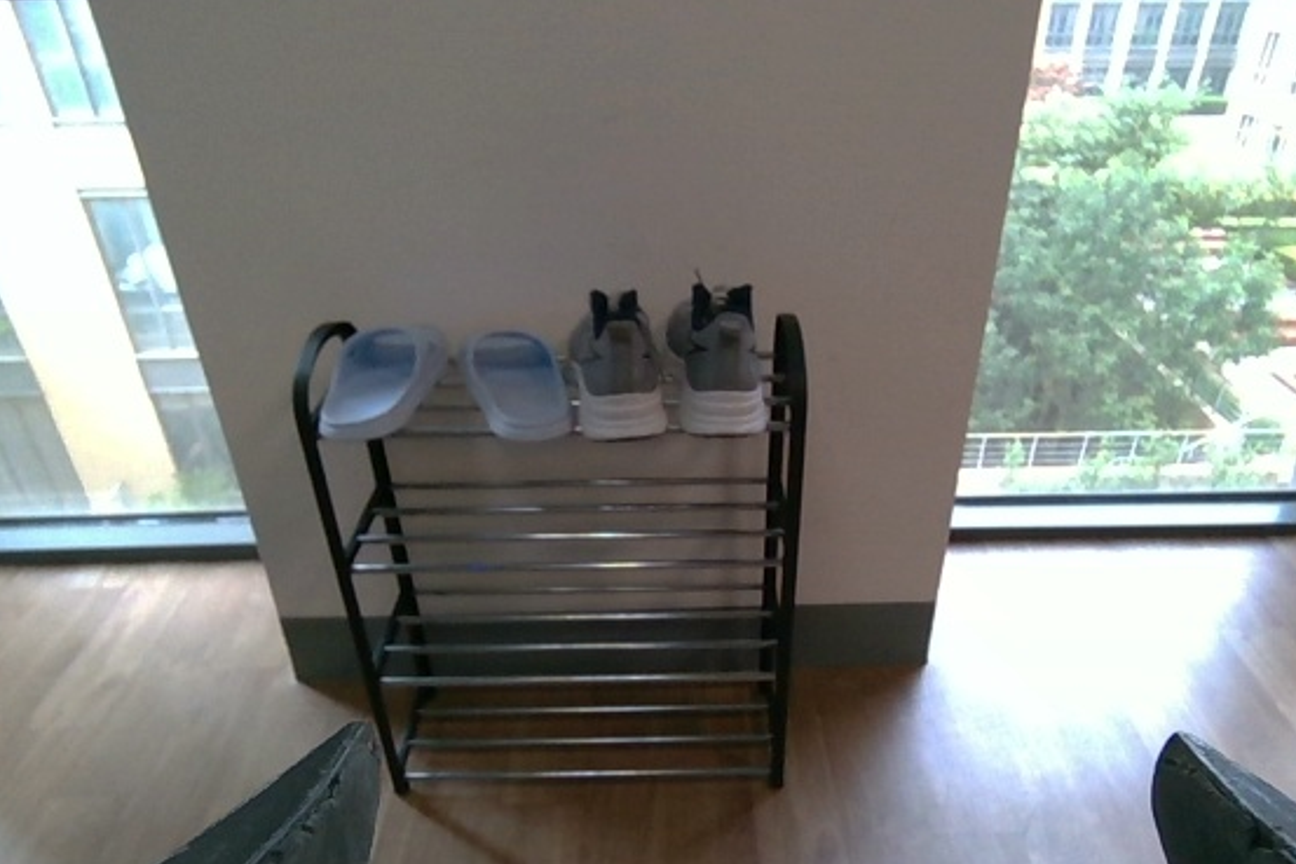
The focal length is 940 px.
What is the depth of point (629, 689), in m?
1.26
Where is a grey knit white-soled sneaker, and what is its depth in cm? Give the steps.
Pixel: (610, 350)
Opposite edges: (603, 294), (625, 435)
Apparent size = sqrt((625 - 603)**2 + (435 - 294)**2) = 143 px
True size ~ 14.9 cm
Distance from the camera = focal length * true size / apparent size = 940 * 14.9 / 143 = 97.9 cm
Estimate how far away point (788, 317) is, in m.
0.98
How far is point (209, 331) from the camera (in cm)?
103.8
